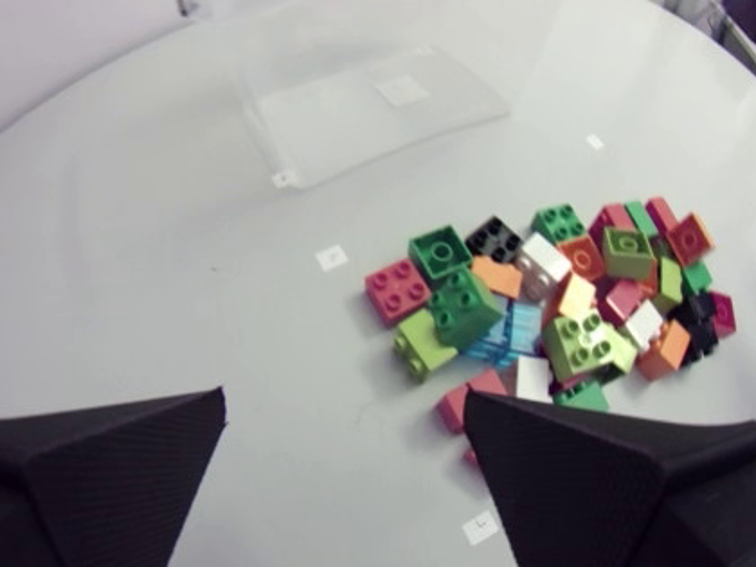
How wide does the green brick near column 465, row 312 measure, in cm? No need to be exact. Tell me briefly. Answer: Roughly 3 centimetres.
The lime-green brick near column 418, row 348 is how far from the camera, in cm? No need to be exact. Tell me briefly. Answer: Roughly 22 centimetres from the viewpoint.
